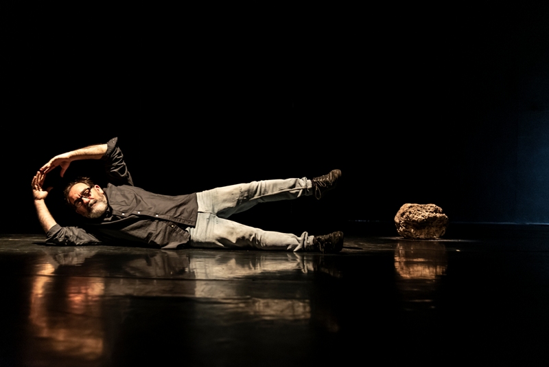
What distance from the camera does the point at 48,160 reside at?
13.5 ft

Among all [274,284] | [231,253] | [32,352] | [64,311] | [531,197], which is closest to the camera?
[32,352]

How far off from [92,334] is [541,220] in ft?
17.2

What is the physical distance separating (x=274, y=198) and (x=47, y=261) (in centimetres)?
138

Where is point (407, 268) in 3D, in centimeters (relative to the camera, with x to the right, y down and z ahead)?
(65, 41, 238)

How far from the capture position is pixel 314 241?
2.91 metres

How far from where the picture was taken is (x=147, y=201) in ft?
10.1

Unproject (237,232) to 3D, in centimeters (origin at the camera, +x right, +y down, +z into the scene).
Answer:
(-23, 30, 299)

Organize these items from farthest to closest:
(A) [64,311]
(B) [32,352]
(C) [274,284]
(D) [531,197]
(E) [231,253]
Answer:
(D) [531,197] → (E) [231,253] → (C) [274,284] → (A) [64,311] → (B) [32,352]

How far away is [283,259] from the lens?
8.62 ft

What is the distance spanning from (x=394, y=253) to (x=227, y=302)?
157cm

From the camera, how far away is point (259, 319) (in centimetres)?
142

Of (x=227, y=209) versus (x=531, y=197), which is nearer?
(x=227, y=209)

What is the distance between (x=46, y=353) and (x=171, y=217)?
74.6 inches

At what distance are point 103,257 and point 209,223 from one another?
696mm

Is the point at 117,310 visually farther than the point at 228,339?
Yes

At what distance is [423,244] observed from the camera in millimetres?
3514

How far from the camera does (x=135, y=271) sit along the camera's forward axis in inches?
86.9

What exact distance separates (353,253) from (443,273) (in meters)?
0.70

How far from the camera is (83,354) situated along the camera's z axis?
1.16 meters

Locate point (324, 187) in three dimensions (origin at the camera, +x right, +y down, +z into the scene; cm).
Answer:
(32, 2, 315)

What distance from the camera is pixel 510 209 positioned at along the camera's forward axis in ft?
17.3

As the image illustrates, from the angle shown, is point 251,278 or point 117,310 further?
point 251,278
